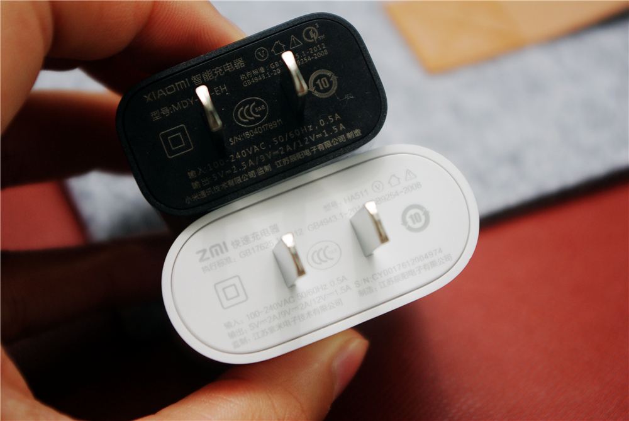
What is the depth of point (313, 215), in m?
0.22
